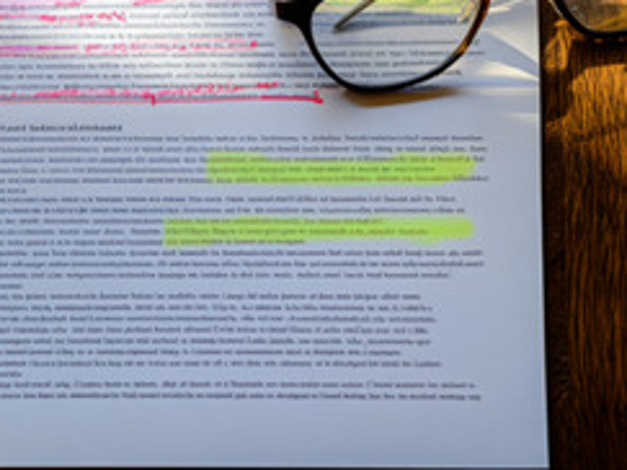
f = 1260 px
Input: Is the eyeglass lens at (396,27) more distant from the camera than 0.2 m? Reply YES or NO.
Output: YES
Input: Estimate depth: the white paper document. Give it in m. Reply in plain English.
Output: Around 0.421 m.
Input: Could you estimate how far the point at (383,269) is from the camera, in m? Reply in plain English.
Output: The depth is 0.415 m.
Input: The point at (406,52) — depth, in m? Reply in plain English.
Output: It's 0.426 m away.
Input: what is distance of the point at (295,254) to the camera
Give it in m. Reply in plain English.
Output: It's roughly 0.416 m from the lens.
